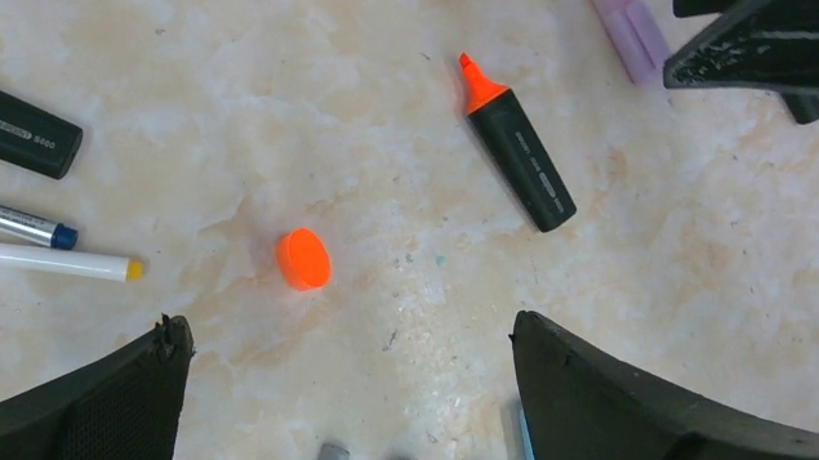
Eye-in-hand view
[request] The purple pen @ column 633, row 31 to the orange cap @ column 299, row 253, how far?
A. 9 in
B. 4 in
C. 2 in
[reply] A.
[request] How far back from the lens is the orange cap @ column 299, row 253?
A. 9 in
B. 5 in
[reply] A.
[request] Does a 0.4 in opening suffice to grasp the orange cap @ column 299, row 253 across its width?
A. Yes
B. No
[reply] B.
